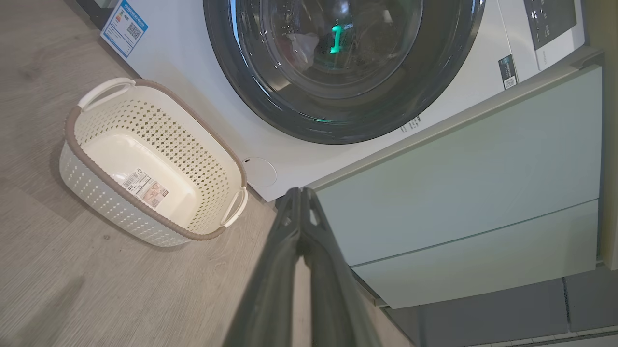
Q1. Compute the depth of the door at (435,81) in camera coordinates.
[A] 27.8cm [B] 44.7cm [C] 71.7cm [D] 115.0cm
A1. B

Q2. Please determine how far apart the spot at (416,34) and the door at (435,81) are.
[A] 9.3cm [B] 19.1cm
A2. A

Q3. Estimate how far the spot at (179,151) lies from the spot at (109,234) in the physical scene.
[A] 31.0cm [B] 21.6cm [C] 64.2cm [D] 44.6cm
A3. B

Q4. How far would I have to move to get from the spot at (449,102) to the basket at (97,192) in a straight line?
[A] 64.8cm [B] 273.5cm [C] 31.6cm [D] 133.2cm
A4. A

Q5. depth from camera for the spot at (416,34)
[A] 19.6cm [B] 29.0cm [C] 42.7cm [D] 62.9cm
A5. C

Q6. Kindly provide the distance between the spot at (421,28) and the spot at (530,201).
[A] 57.9cm [B] 34.7cm
A6. A

Q7. Work out how far the spot at (84,175) is from the camera's viewpoint.
[A] 21.5cm [B] 9.5cm [C] 32.3cm [D] 14.3cm
A7. C

